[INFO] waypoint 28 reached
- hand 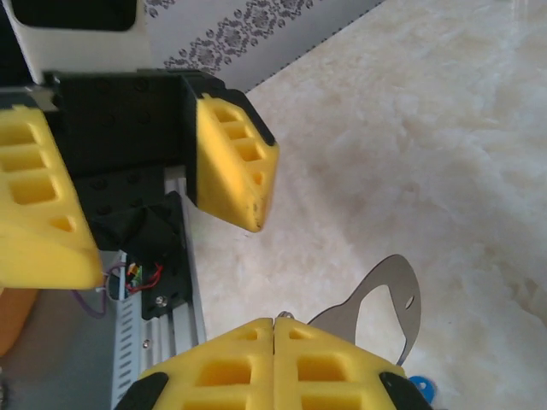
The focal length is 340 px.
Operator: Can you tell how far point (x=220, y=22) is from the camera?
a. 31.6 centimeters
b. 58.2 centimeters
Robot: b. 58.2 centimeters
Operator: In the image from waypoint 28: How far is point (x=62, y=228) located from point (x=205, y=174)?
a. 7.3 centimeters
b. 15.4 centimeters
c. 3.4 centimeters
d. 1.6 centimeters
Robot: a. 7.3 centimeters
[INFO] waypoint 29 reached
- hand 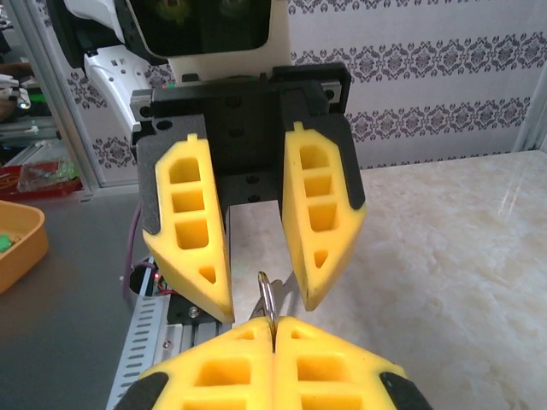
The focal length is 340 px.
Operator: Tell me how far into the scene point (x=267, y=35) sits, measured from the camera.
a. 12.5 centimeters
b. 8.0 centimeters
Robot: a. 12.5 centimeters
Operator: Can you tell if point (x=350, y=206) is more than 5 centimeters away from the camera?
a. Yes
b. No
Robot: a. Yes
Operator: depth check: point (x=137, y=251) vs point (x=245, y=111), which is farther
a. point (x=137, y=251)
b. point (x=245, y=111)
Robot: a. point (x=137, y=251)
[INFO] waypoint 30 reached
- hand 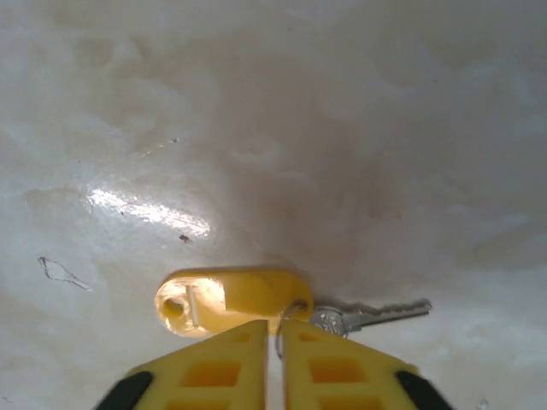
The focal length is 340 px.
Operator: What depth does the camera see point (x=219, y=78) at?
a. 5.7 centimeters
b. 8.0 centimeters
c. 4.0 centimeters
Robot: b. 8.0 centimeters
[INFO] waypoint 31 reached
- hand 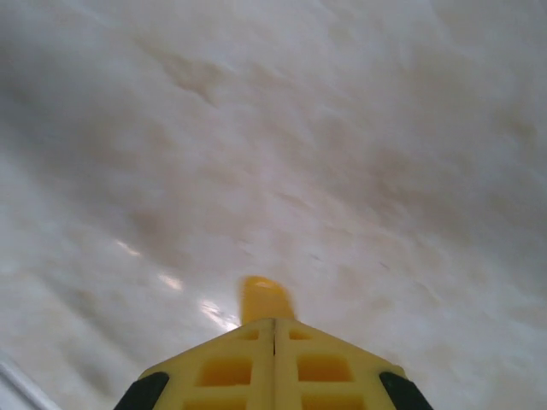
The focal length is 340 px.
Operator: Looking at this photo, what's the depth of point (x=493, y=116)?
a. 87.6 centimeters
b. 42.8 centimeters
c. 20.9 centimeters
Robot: c. 20.9 centimeters
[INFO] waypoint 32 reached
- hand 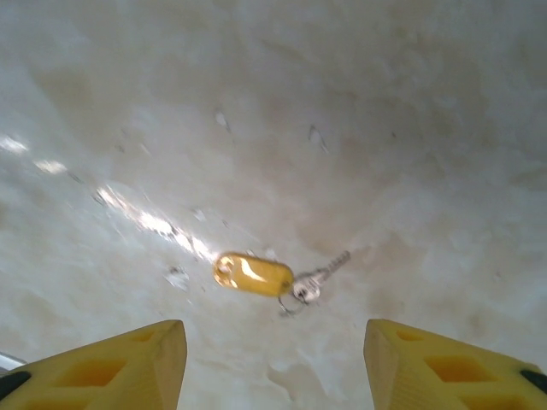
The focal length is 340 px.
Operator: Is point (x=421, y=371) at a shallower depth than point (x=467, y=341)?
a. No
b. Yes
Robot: b. Yes
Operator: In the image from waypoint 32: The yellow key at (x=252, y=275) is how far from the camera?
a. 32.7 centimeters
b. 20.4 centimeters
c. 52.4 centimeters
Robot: b. 20.4 centimeters
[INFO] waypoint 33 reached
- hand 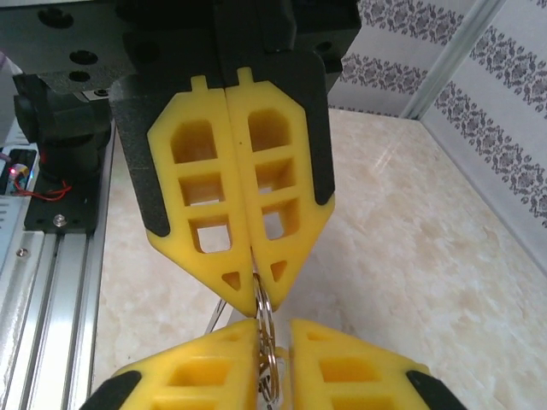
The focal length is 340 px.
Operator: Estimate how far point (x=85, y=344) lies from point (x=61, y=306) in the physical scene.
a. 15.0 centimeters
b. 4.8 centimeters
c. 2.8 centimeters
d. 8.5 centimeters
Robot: b. 4.8 centimeters
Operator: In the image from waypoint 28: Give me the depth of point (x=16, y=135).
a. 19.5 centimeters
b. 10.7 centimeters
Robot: b. 10.7 centimeters
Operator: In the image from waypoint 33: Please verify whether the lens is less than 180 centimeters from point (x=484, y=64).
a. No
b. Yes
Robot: b. Yes
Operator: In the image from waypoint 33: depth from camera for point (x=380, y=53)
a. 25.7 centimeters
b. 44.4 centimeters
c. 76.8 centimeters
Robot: c. 76.8 centimeters
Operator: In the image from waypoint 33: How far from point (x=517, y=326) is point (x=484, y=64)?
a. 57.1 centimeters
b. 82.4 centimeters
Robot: a. 57.1 centimeters
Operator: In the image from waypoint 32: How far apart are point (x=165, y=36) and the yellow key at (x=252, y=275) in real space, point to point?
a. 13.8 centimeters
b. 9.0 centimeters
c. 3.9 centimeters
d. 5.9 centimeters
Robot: a. 13.8 centimeters
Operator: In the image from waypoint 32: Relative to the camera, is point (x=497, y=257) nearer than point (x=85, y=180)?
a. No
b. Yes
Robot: a. No
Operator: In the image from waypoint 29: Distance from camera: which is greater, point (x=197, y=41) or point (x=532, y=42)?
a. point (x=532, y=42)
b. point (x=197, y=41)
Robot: a. point (x=532, y=42)
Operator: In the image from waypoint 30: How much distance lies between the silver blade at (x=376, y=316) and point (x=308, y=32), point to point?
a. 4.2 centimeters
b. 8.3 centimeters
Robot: b. 8.3 centimeters
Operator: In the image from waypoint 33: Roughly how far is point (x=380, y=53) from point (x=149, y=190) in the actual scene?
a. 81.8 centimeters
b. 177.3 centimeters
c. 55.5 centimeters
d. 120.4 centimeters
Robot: a. 81.8 centimeters
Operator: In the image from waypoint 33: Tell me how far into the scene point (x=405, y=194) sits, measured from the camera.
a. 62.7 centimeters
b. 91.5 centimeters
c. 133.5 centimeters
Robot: a. 62.7 centimeters
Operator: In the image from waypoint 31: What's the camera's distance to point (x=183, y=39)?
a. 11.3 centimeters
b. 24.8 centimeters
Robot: b. 24.8 centimeters
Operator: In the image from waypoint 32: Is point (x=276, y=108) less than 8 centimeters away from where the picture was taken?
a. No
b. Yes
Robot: a. No
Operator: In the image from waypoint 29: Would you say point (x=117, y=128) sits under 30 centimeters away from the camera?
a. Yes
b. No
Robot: b. No
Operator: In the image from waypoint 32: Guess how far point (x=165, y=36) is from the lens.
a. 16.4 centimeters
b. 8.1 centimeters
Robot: a. 16.4 centimeters
